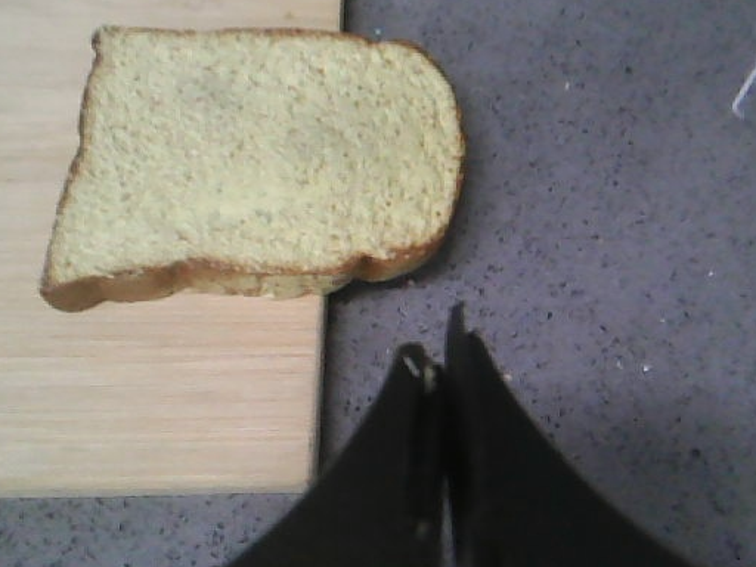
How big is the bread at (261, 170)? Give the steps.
Physical size ≈ 14.3 cm
Opposite edges: (71, 168), (461, 174)
Size in pixels = sqrt((461 - 71)^2 + (174 - 168)^2) = 390 px
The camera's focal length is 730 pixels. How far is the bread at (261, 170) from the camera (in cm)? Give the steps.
Distance = focal length * physical size / size in pixels = 730 * 14.3 / 390 = 26.8 cm
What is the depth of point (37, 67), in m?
0.30
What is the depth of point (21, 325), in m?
0.25
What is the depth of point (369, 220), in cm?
26.0
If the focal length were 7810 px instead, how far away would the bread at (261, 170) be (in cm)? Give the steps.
Distance = focal length * physical size / size in pixels = 7810 * 14.3 / 390 = 286.4 cm
